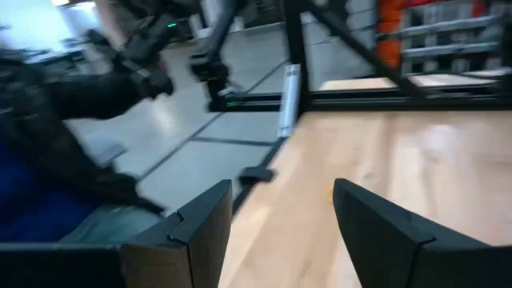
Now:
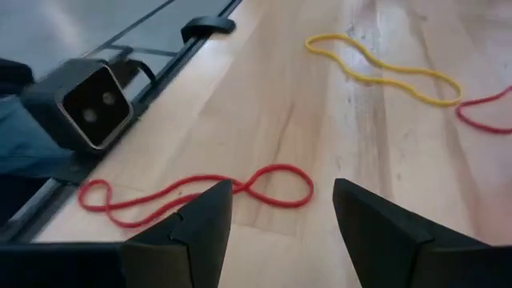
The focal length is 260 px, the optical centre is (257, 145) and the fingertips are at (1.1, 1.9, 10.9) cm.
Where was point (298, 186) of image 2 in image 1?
out of view
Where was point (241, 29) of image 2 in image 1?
[277, 178]
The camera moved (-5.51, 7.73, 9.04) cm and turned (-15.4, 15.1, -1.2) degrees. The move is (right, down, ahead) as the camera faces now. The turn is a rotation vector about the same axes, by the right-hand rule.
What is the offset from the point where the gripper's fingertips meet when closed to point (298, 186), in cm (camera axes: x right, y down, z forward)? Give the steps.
Match in image 1: out of view, so can't triangulate
Estimated depth: about 15.6 cm
Right of the camera = (x - centre x) * depth / focal length = (298 - 257) * 15.6 / 260 = 2.5 cm
Down from the camera = (y - centre y) * depth / focal length = (186 - 145) * 15.6 / 260 = 2.5 cm
Offset = (right, down, depth) - fingertips = (2.5, 2.5, 15.6) - (1.1, 1.9, 10.9) = (1.4, 0.6, 4.7) cm
Is that point where the fingertips would close? no
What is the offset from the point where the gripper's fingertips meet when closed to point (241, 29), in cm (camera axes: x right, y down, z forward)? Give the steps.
Match in image 1: (277, 178)
Lens distortion: small
Without the rotation = (277, 178) rotated by (15.4, -15.1, 1.2) degrees = (207, 107)
Disparity in y = 107 - 29 = 78 px
Pixels from centre = 107 - 145 = -38 px
Depth = (focal length * move down - pixels from centre * move ahead) / disparity = (260 * 7.73 - (-38) * 9.04) / 78 = (2009.8 - (-343.52)) / 78 = 2353.32 / 78 = 30.2 cm
Right of the camera = (x - centre x) * depth / focal length = (241 - 257) * 30.2 / 260 = -1.9 cm
Down from the camera = (y - centre y) * depth / focal length = (29 - 145) * 30.2 / 260 = -13.5 cm
Offset = (right, down, depth) - fingertips = (-1.9, -13.5, 30.2) - (1.1, 1.9, 10.9) = (-3.0, -15.4, 19.3) cm
Is that point where the fingertips would close? no
